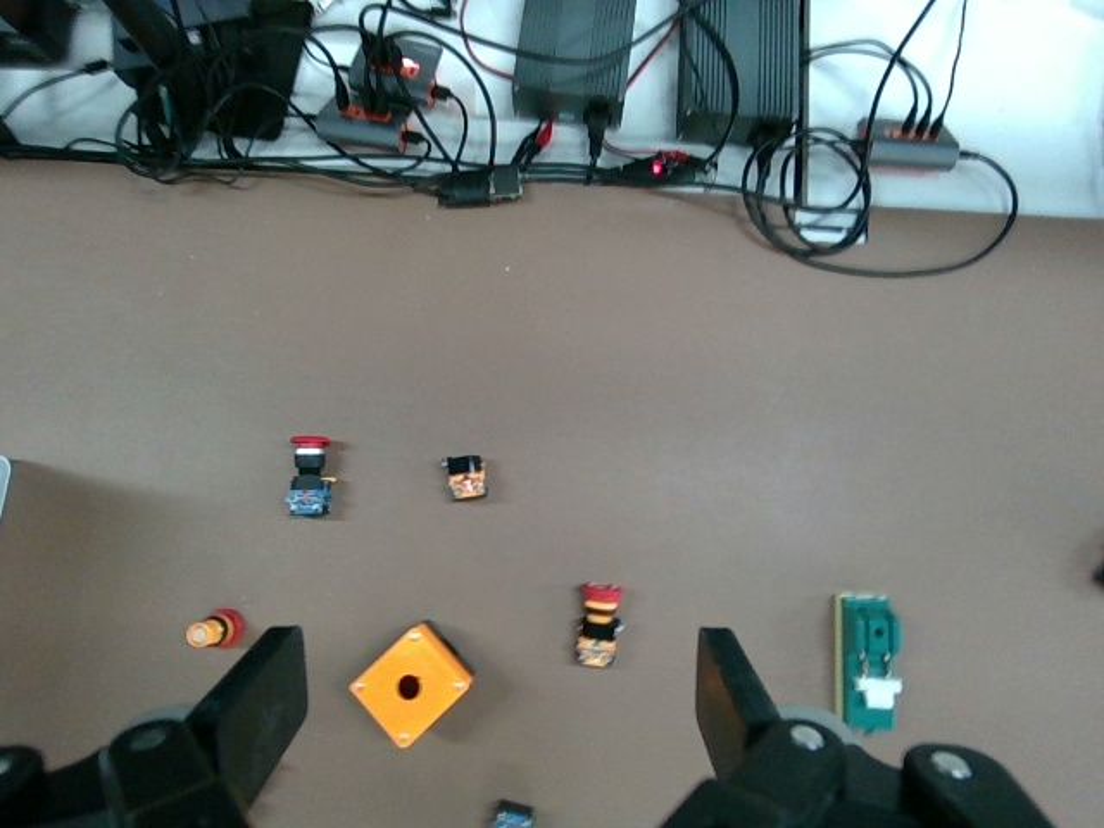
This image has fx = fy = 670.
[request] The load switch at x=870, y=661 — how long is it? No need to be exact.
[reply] 126 mm.
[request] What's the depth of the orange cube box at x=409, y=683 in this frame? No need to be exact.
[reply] 593 mm.
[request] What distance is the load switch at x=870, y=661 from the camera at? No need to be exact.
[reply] 613 mm.
